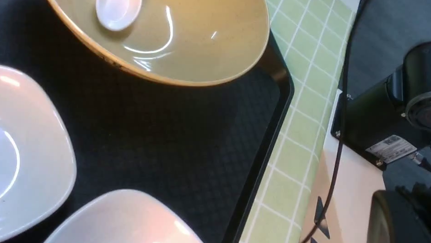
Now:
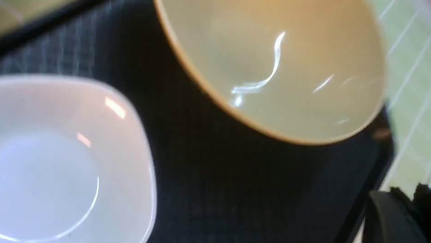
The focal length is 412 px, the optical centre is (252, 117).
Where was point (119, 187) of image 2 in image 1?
[38, 151]
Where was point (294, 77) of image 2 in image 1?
[190, 38]
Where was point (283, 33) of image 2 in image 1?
[172, 0]
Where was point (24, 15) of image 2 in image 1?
out of view
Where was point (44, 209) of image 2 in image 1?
out of view
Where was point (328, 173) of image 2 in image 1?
[237, 115]
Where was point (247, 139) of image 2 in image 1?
[156, 98]
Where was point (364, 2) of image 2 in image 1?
out of view
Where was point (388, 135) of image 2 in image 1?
[286, 75]
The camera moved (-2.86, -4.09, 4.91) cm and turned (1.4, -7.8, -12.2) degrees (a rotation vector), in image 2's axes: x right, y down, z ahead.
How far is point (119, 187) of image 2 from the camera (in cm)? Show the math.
In image 1: (38, 151)
Lens distortion: small
Corrected for the turn = (38, 151) rotated by (-1.4, 7.8, 12.2) degrees = (101, 121)
Shift in y = 121 - 187 = -66 px
Pixels from centre = 121 - 117 = 4 px
Depth = (focal length × move down - pixels from centre × move ahead) / shift = (412 × (-4.09) - 4 × 4.91) / (-66) = (-1685.08 - 19.64) / (-66) = -1704.72 / (-66) = 25.8 cm
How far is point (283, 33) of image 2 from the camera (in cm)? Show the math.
In image 1: (172, 0)
Lens distortion: small
Corrected for the turn = (172, 0) rotated by (-1.4, 7.8, 12.2) degrees = (254, 4)
Shift in x = 254 - 283 = -29 px
Pixels from centre = 254 - 252 = 2 px
Depth = (focal length × move right - pixels from centre × move ahead) / shift = (412 × (-2.86) - 2 × 4.91) / (-29) = (-1178.32 - 9.82) / (-29) = -1188.14 / (-29) = 41.0 cm
